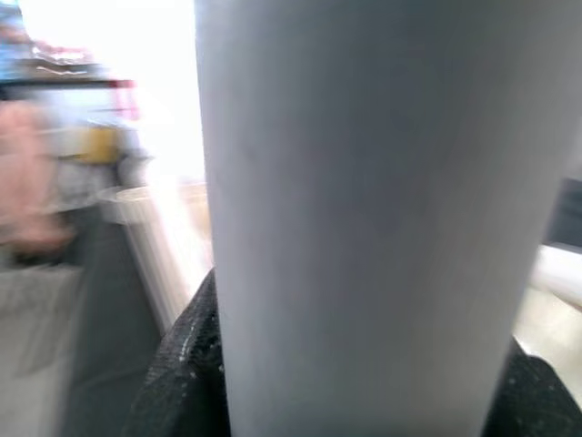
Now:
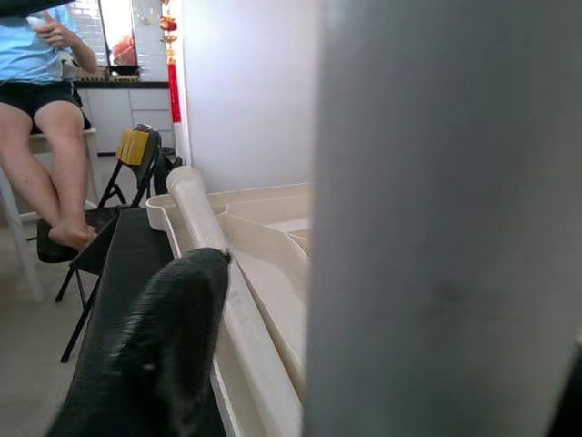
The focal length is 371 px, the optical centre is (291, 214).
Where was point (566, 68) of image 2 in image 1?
out of view
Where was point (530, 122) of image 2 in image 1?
out of view
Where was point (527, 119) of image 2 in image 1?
out of view
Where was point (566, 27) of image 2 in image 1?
out of view
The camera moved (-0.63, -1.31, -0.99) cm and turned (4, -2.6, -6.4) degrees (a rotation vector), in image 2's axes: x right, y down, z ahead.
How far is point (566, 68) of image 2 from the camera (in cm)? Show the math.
Match in image 1: out of view, so can't triangulate
Depth ≈ 5.4 cm
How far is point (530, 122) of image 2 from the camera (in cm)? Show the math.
Match in image 1: out of view, so can't triangulate
Depth ≈ 5.4 cm
